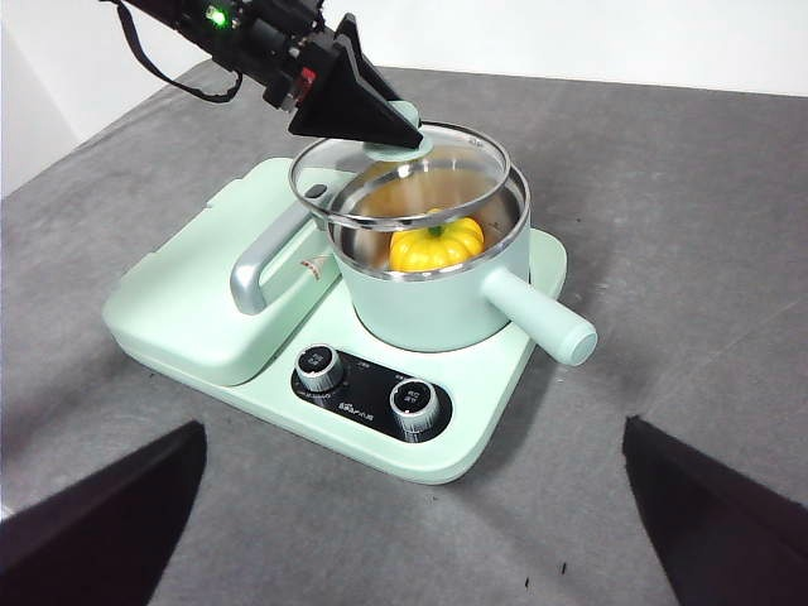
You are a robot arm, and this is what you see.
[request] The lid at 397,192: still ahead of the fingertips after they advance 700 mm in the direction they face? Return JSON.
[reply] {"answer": false}
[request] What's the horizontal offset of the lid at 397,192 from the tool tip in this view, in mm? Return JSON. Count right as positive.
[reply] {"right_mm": -13}
